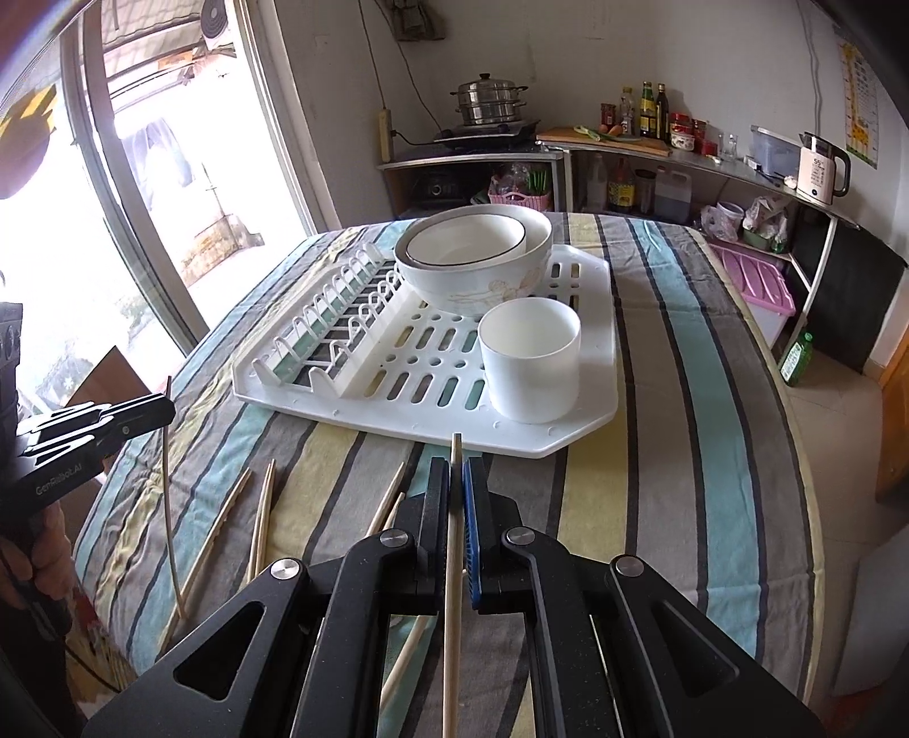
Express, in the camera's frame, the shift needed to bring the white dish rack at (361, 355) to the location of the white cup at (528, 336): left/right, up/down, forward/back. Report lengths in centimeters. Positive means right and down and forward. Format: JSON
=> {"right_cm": 13.9, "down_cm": -0.7, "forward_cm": -7.7}
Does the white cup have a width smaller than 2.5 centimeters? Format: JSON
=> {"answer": false}
